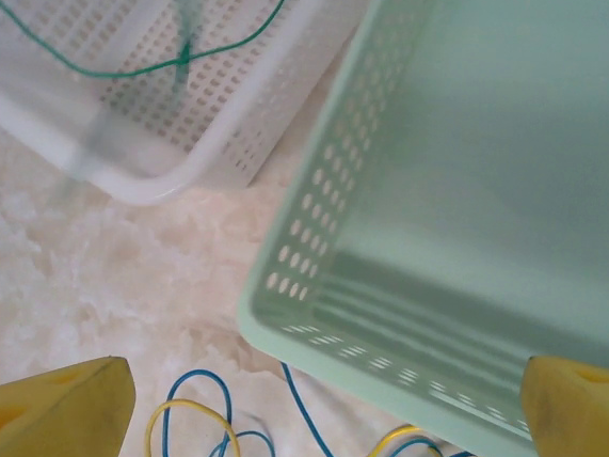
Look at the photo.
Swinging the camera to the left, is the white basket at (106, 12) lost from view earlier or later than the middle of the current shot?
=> Later.
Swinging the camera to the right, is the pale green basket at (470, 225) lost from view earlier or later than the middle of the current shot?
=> Later.
